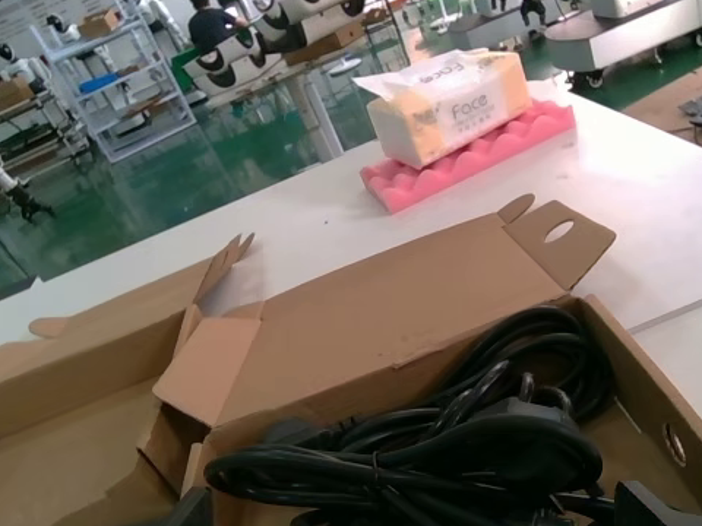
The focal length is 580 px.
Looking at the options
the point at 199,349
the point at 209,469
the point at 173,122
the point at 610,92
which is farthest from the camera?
the point at 173,122

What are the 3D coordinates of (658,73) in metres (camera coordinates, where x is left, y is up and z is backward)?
(-1.270, 0.784, -2.261)

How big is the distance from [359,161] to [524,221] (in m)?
0.385

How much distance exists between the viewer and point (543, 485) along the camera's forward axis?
225 millimetres

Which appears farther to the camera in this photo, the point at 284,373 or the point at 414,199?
the point at 414,199

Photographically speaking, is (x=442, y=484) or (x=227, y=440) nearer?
(x=442, y=484)

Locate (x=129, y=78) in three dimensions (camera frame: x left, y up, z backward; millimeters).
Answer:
(2079, 1744, -5532)

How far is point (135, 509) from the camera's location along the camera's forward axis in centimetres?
35.8

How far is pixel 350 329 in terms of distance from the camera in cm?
41.5

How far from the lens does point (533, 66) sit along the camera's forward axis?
3.139 meters

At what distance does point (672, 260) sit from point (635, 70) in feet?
7.650

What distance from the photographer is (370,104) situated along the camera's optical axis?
65.9 cm

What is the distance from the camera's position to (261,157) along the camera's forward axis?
4.087 metres

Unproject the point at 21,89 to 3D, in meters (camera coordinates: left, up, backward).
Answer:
(3.271, 1.725, -5.902)

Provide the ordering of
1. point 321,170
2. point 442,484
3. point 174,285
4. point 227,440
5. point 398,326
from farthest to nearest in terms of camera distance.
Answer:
1. point 321,170
2. point 174,285
3. point 398,326
4. point 227,440
5. point 442,484

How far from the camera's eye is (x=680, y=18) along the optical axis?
2.139m

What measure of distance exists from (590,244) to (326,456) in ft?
0.682

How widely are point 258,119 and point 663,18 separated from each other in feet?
12.286

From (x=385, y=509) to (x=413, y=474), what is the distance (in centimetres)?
2.7

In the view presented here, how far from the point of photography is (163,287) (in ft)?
2.304

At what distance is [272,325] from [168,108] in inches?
229.99

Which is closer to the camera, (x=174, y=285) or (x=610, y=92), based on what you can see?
(x=174, y=285)

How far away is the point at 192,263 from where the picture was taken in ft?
2.412
